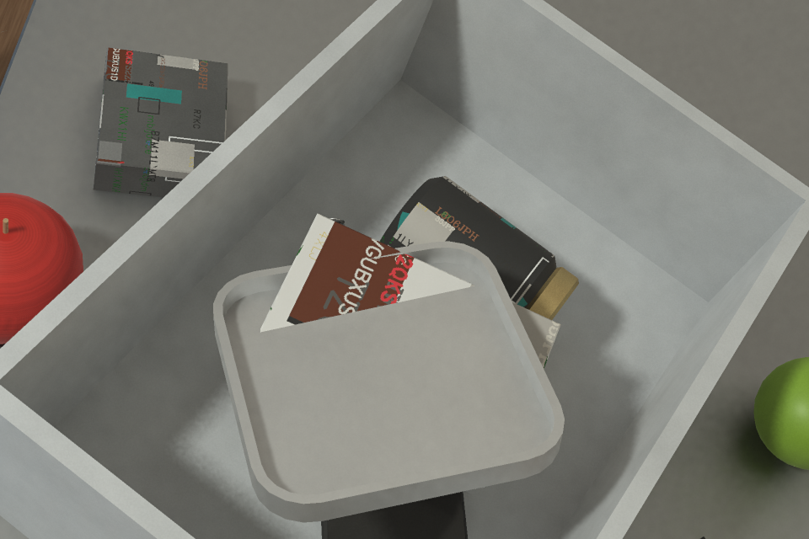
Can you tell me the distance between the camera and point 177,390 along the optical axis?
67.8 centimetres

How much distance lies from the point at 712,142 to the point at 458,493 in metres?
0.240

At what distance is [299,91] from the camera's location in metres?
0.651

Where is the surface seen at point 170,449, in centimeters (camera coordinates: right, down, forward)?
(-12.0, 9.2, 66.1)

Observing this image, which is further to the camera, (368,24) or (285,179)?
(285,179)

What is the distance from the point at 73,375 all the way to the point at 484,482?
0.688ft

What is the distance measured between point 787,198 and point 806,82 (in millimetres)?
254

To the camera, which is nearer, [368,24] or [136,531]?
[136,531]

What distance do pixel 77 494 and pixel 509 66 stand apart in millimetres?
372

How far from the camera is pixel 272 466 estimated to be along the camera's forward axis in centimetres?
55.2

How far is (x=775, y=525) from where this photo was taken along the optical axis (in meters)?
0.737

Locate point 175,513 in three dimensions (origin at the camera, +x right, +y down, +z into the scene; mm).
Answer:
(-115, 122, 644)

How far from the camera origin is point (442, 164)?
31.57 inches

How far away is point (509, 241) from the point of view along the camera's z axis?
69.9cm

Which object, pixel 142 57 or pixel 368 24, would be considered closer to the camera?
pixel 368 24

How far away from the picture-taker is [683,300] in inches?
31.40

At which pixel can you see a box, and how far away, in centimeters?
[158,120], 73.1 centimeters

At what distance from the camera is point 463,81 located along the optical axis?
2.612ft
